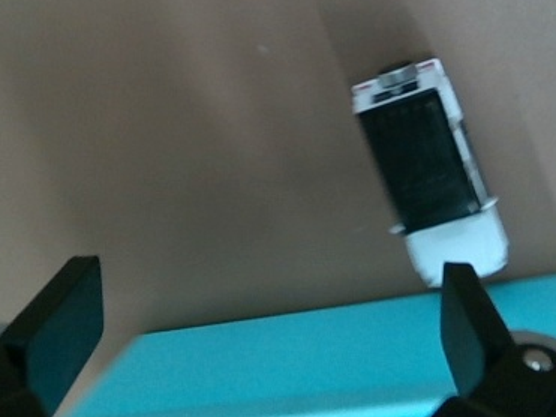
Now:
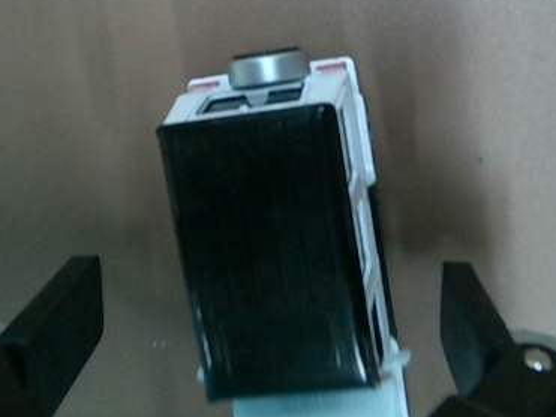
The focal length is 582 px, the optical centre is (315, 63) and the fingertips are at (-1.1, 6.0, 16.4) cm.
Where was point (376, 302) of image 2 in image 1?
[474, 176]
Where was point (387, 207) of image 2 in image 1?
[470, 128]
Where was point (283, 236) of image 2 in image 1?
[426, 148]
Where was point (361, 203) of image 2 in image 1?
[457, 130]
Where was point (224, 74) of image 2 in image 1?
[373, 79]
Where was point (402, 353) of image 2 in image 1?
[493, 197]
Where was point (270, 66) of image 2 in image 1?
[399, 74]
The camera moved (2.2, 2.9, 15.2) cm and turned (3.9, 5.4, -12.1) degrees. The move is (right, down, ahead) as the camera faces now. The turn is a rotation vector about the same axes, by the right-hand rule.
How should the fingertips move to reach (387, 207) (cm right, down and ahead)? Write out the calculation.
In image 1: (470, 128)
Lens distortion: small, but there's too little parallax to triangulate reliably
Estimated depth ≈ 18.1 cm
Right of the camera = (x - centre x) × depth / focal length = (387 - 315) × 18.1 / 582 = 2.2 cm
Down from the camera = (y - centre y) × depth / focal length = (207 - 63) × 18.1 / 582 = 4.5 cm
From the fingertips = (right, down, depth) - fingertips = (2.2, 4.5, 18.1) - (-1.1, 6.0, 16.4) = (3.3, -1.5, 1.7) cm
Between the fingers? no
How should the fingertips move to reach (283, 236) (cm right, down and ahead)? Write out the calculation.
In image 1: (426, 148)
Lens distortion: small
With the camera's turn undone = (426, 148) rotated by (-3.9, -5.4, 12.1) degrees = (347, 203)
Disparity in x = 347 - 283 = 64 px
Pixels from centre = 347 - 315 = 32 px
Depth = (focal length × move right - pixels from centre × move ahead) / disparity = (582 × 2.2 - 32 × 15.2) / 64 = (1280.4 - 486.4) / 64 = 794 / 64 = 12.4 cm
Right of the camera = (x - centre x) × depth / focal length = (283 - 315) × 12.4 / 582 = -0.7 cm
Down from the camera = (y - centre y) × depth / focal length = (236 - 63) × 12.4 / 582 = 3.7 cm
From the fingertips = (right, down, depth) - fingertips = (-0.7, 3.7, 12.4) - (-1.1, 6.0, 16.4) = (0.4, -2.3, -4.0) cm
Between the fingers? no
